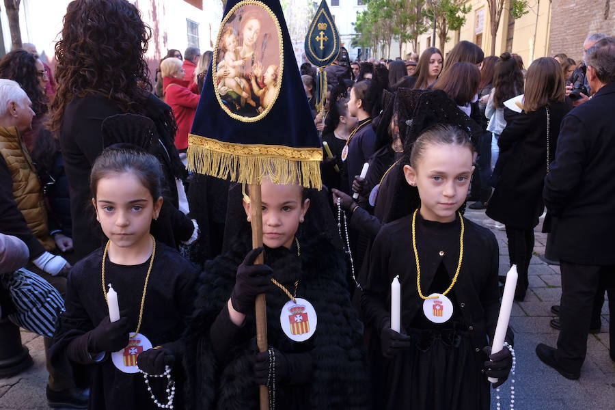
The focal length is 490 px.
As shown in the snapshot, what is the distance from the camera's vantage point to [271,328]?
201 centimetres

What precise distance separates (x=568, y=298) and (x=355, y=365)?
2245 millimetres

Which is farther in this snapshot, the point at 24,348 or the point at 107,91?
the point at 24,348

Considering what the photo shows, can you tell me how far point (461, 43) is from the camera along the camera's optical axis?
5.48m

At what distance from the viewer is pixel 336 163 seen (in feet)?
15.3

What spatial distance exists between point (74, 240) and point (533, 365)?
11.1 feet

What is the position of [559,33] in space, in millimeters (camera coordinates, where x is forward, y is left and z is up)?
(16688, -8647, 5878)

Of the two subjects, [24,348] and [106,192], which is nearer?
[106,192]

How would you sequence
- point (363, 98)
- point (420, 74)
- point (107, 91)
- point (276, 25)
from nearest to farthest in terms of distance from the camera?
point (276, 25) < point (107, 91) < point (363, 98) < point (420, 74)

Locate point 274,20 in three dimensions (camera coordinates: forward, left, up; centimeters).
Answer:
(170, 12, 65)

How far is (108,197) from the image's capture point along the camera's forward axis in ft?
6.82

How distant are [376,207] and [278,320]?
154cm

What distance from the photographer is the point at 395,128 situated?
342 centimetres

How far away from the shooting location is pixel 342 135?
5.09 meters

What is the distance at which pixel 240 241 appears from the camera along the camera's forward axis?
210 cm

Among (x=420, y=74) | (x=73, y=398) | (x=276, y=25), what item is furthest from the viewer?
(x=420, y=74)

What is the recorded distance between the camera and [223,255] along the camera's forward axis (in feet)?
6.87

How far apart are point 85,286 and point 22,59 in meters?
2.76

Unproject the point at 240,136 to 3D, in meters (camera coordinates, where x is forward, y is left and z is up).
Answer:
(1.78, 0.25, 0.25)

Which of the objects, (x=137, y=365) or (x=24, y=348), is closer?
(x=137, y=365)

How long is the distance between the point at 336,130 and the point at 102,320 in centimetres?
358

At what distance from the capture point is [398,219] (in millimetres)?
2459

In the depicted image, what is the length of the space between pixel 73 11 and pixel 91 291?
149 cm
